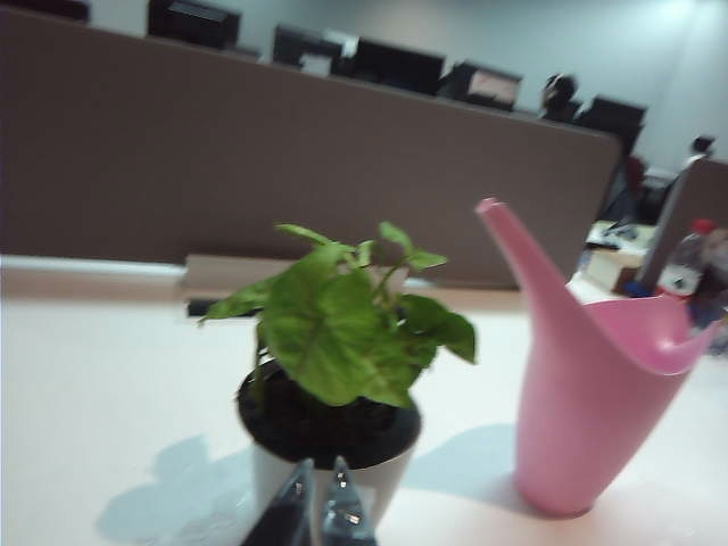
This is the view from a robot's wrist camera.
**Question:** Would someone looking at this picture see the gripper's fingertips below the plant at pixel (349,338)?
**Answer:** Yes.

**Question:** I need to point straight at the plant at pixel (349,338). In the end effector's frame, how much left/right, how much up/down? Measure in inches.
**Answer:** Move 0.2 inches left and 2.8 inches down.

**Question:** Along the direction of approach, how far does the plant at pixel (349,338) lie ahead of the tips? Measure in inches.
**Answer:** That'd be 5.6 inches.

